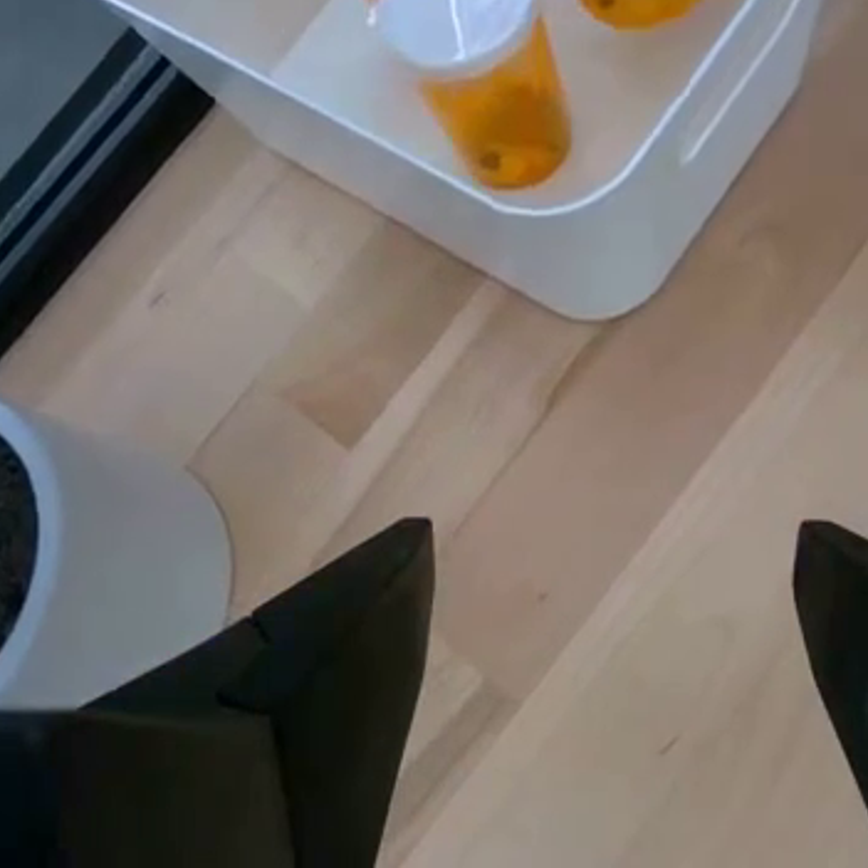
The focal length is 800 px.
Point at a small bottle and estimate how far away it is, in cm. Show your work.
Position in the image: (463, 28)
Edges: (421, 91), (553, 58)
Span in pixels = √((553 − 421)² + (91 − 58)²) = 136 px
Actual span ≈ 4.0 cm
Depth = focal length × actual span ÷ span in pixels = 800 × 4.0 ÷ 136 = 23.5 cm
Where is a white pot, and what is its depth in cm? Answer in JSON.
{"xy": [127, 592], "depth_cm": 21.2}
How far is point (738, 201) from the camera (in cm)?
26.0
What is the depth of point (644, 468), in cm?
24.2
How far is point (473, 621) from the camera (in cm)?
24.0
